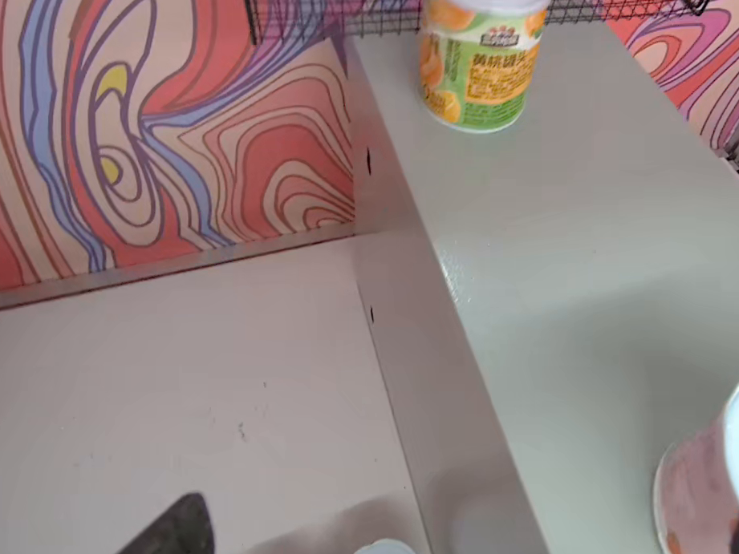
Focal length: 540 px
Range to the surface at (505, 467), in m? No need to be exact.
0.24 m

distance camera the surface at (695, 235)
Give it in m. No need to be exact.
0.29 m

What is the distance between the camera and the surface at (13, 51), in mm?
519 mm

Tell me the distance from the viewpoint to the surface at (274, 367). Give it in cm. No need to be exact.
64 cm

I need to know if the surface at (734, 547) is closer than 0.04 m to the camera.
no

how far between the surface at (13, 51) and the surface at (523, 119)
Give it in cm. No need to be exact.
45 cm

